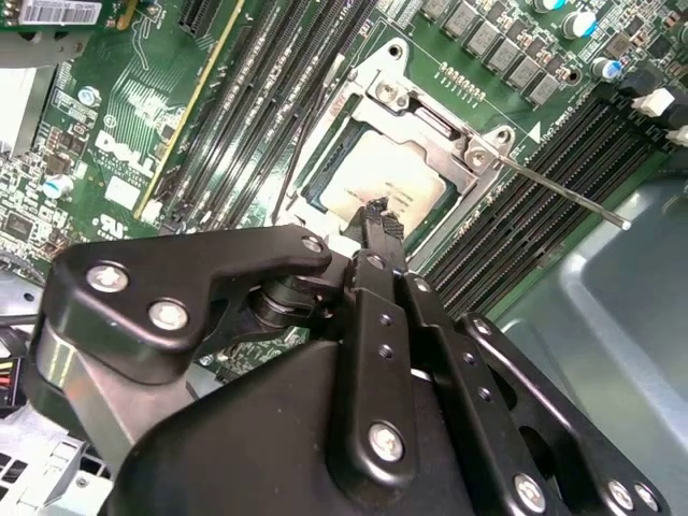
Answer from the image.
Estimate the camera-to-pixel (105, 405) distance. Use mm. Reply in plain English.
The estimated depth of pixel (105, 405) from the camera is 63 mm.
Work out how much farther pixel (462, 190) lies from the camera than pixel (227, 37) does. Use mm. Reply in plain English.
Measured from the camera, pixel (462, 190) sits behind pixel (227, 37) by 41 mm.
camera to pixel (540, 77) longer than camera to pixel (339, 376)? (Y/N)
Y.
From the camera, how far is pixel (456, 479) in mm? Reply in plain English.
The estimated depth of pixel (456, 479) from the camera is 73 mm.
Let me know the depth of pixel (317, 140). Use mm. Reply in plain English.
The depth of pixel (317, 140) is 176 mm.
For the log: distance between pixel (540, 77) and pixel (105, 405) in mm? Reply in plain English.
The estimated distance from pixel (105, 405) to pixel (540, 77) is 171 mm.
